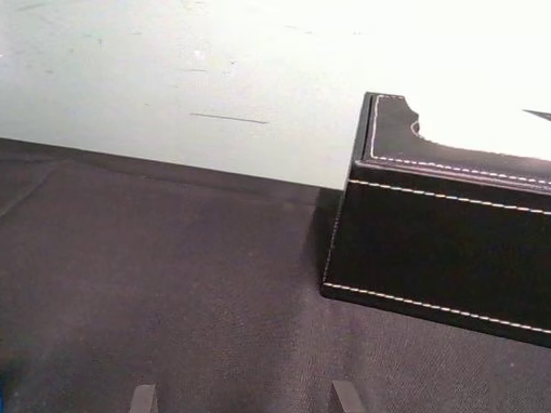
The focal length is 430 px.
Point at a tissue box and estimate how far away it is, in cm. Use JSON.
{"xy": [446, 231], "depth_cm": 22.5}
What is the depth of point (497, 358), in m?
0.242
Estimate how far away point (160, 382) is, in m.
0.226
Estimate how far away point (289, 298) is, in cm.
27.8
